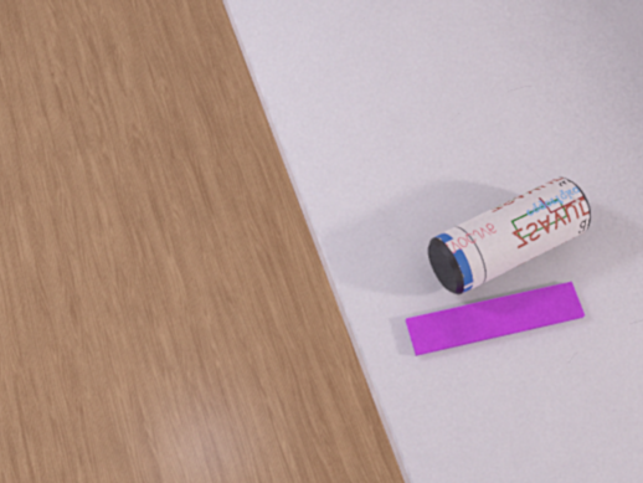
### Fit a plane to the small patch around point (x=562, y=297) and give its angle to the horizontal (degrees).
Approximately 0°.

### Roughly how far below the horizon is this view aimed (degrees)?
Approximately 64°.

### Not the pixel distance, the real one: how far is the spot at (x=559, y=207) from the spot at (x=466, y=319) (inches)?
Approximately 4.7 inches.

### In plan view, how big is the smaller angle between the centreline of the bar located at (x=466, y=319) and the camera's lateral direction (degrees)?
Approximately 13°.

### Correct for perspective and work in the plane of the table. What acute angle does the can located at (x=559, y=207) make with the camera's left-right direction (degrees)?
Approximately 28°.

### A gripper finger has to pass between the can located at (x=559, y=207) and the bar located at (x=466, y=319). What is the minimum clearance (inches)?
Approximately 0.4 inches.

